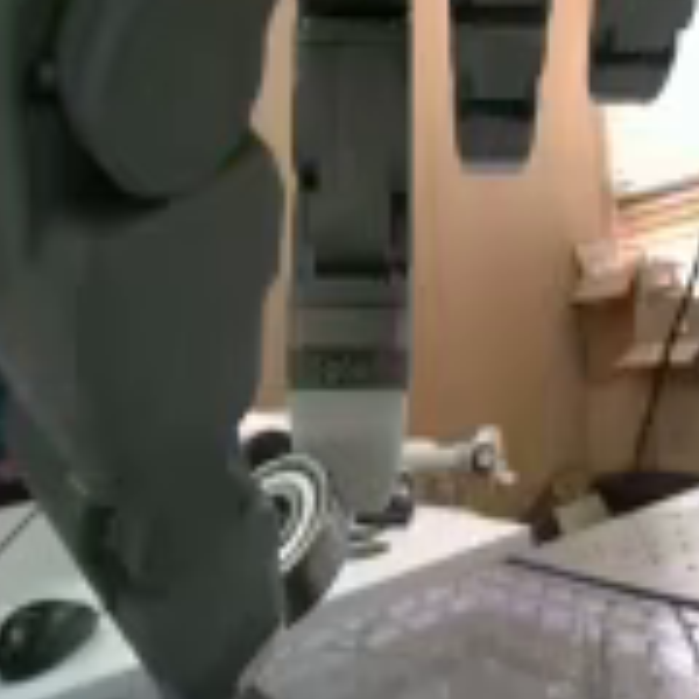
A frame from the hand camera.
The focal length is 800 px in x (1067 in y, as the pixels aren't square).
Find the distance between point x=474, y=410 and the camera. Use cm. roughly 314.4 cm
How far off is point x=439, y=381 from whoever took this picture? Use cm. roughly 307.3 cm
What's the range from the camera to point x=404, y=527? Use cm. roughly 93.2 cm
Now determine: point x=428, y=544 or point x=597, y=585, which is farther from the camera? point x=428, y=544
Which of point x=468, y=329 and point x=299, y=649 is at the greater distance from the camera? point x=468, y=329
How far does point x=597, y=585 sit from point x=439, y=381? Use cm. roughly 267.5 cm
